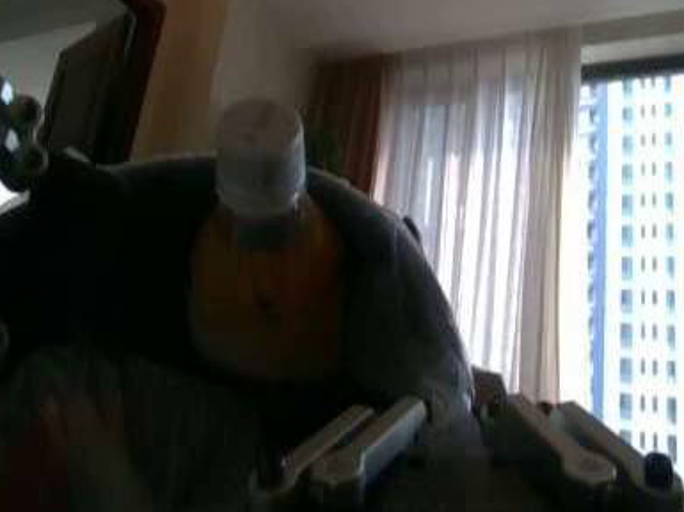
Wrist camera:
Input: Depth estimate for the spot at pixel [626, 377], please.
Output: It's roughly 279 cm from the lens.
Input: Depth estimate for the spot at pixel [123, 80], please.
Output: It's roughly 315 cm from the lens.
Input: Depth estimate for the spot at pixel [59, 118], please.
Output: It's roughly 337 cm from the lens.
